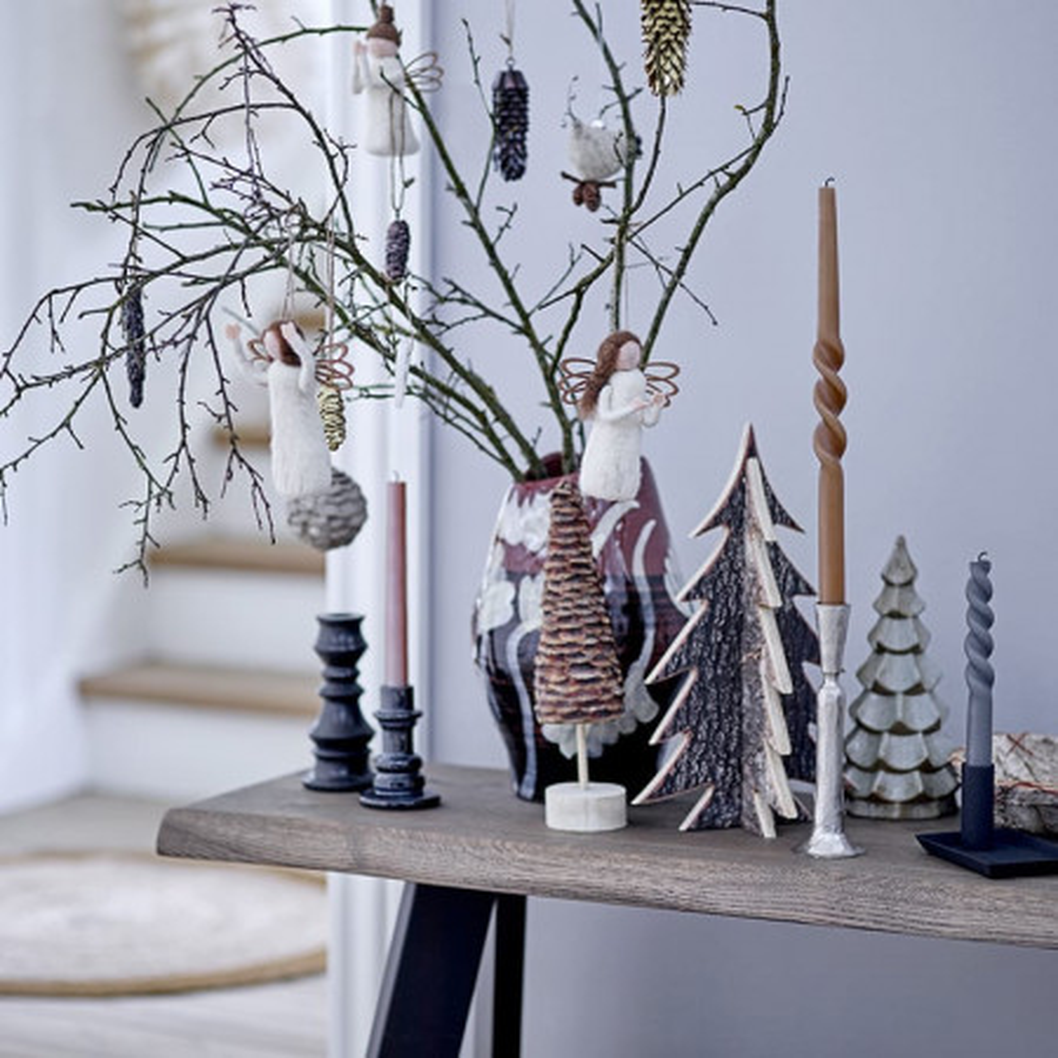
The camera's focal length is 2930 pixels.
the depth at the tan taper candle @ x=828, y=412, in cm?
I'd estimate 198.4 centimeters.

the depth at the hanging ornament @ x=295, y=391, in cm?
I'd estimate 206.0 centimeters.

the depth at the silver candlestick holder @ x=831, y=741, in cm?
I'd estimate 197.9 centimeters.

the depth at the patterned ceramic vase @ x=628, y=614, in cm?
I'd estimate 207.9 centimeters.

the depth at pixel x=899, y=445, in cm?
I'd estimate 226.4 centimeters.

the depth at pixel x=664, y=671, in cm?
I'd estimate 202.7 centimeters.

